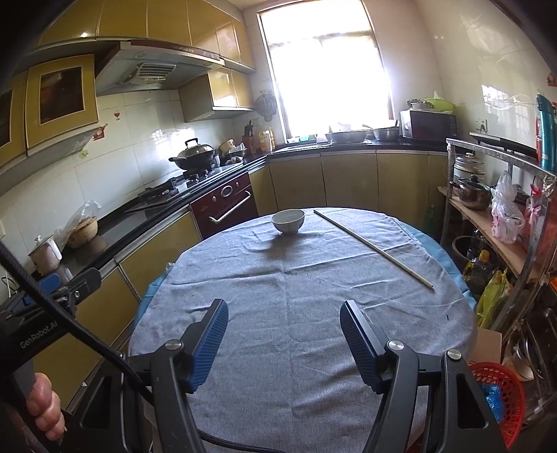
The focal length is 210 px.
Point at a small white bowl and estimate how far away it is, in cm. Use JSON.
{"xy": [288, 221], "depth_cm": 72.8}
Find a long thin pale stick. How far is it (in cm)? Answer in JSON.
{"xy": [374, 248], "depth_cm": 55.1}
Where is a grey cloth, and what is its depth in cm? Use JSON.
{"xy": [296, 278], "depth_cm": 51.2}
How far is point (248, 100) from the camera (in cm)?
178.5
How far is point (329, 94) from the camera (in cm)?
172.2
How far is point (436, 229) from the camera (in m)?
1.363
